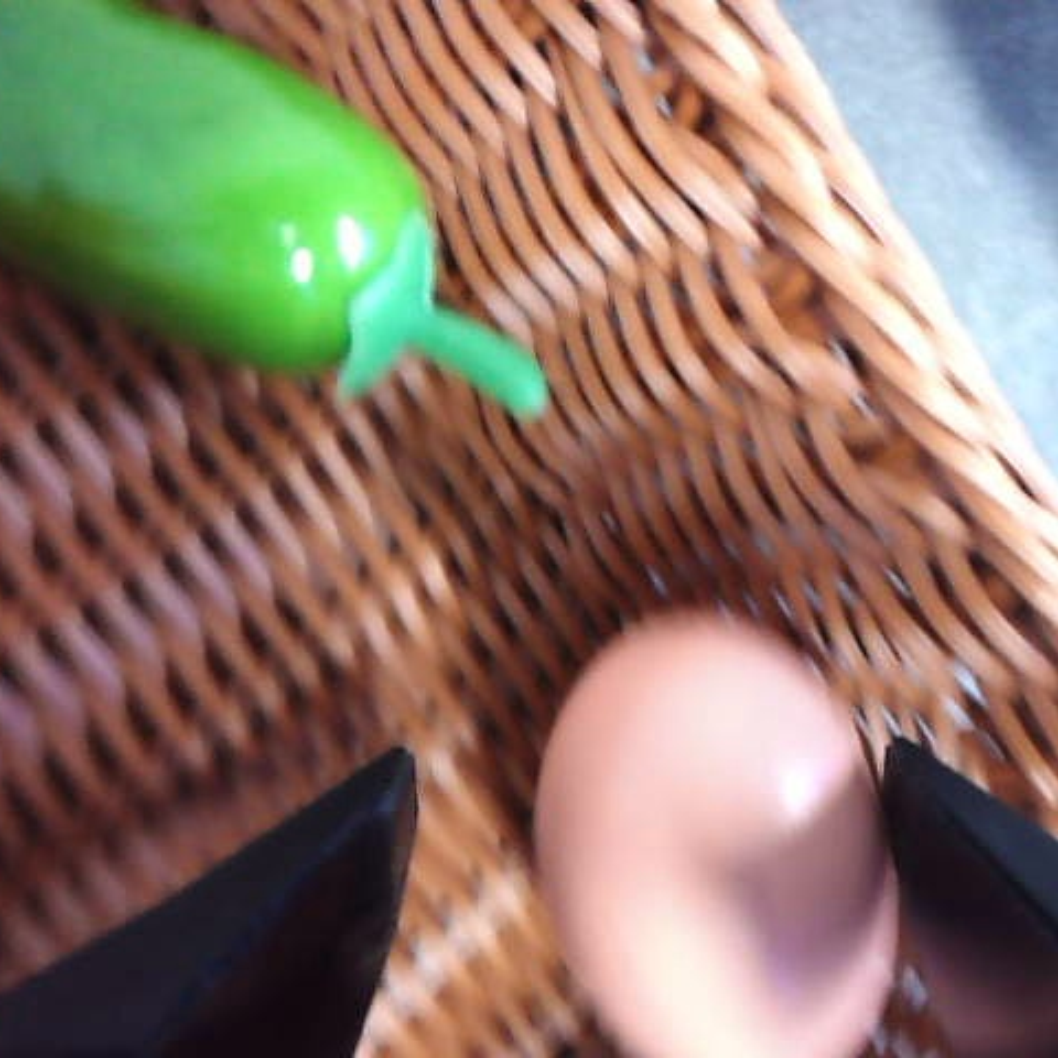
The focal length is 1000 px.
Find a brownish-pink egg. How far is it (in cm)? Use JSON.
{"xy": [717, 880], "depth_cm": 11.3}
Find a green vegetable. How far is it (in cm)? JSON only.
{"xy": [135, 155], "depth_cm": 9.9}
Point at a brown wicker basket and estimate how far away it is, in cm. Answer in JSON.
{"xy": [228, 583], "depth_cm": 13.1}
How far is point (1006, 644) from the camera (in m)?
0.120
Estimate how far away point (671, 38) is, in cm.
10.2
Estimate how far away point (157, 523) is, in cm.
12.8
